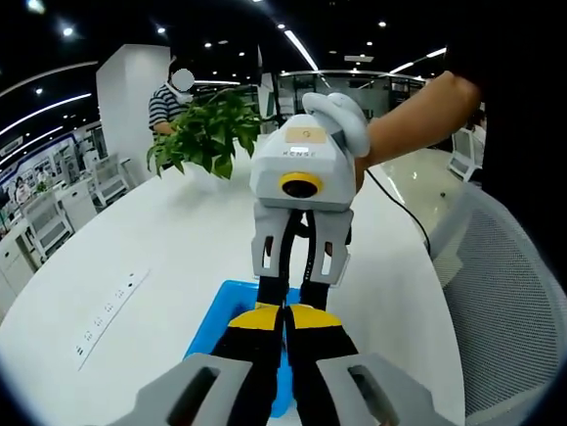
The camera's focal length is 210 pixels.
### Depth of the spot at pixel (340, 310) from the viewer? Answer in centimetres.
About 27.3 cm.

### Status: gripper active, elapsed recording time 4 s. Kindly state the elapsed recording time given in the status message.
The elapsed recording time is 4 s.

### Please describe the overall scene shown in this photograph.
The photograph shows a white table in a brightly lit indoor workspace, with a white and black gripper device held above it by a person's arm. A blue tray, a power strip and a leafy plant are on the table. Desks, chairs and people are visible in the background.

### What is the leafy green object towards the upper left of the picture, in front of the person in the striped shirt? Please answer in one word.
Plant

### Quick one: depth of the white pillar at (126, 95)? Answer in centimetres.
About 195.7 cm.

